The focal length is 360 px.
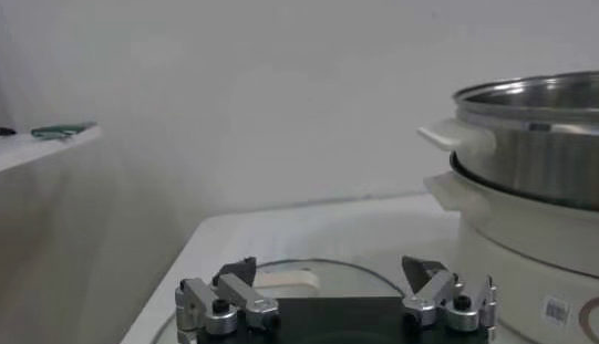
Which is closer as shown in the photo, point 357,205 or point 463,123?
point 463,123

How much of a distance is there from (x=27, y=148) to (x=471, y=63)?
68.1 centimetres

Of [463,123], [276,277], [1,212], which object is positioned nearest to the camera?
[463,123]

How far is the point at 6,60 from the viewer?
670 mm

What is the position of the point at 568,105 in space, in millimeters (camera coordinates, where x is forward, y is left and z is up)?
(436, -333, 82)

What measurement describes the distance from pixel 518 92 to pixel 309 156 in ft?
1.20

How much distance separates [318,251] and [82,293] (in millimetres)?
593

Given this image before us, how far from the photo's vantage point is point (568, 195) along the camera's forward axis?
0.25 m

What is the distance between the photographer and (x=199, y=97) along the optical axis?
2.202ft

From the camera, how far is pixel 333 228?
2.008 feet

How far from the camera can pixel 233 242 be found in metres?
0.61

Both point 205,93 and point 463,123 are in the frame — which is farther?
point 205,93

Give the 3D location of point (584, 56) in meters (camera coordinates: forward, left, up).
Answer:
(0.618, -0.499, 0.201)

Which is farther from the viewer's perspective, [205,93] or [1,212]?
[1,212]

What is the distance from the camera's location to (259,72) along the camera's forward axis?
0.65 meters

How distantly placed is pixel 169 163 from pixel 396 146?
1.431 feet

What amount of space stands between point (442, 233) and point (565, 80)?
260mm

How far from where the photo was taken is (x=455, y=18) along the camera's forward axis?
1.997 feet

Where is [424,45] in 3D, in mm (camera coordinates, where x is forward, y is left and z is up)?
(625, -217, 218)

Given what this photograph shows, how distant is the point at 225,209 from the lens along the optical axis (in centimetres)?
73.3

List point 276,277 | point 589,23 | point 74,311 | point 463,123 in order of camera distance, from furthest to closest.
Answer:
point 74,311
point 589,23
point 276,277
point 463,123

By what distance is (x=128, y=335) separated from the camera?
424 millimetres

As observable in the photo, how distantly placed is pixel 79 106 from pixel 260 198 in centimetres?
37.8
